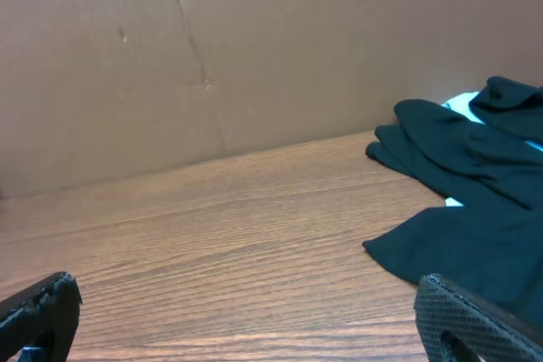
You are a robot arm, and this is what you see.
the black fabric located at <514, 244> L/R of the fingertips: right
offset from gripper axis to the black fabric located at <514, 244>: 23 cm to the right; 12 cm down
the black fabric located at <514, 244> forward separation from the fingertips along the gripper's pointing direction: 18 cm
